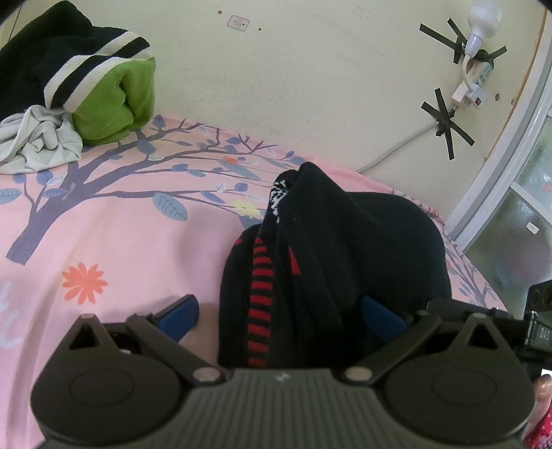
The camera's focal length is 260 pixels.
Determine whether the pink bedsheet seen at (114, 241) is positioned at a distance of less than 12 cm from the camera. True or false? False
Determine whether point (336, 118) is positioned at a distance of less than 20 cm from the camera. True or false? False
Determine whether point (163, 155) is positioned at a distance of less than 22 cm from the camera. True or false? False
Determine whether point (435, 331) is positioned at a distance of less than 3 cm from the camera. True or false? False
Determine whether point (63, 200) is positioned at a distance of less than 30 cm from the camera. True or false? True
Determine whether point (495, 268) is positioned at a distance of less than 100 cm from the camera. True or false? True
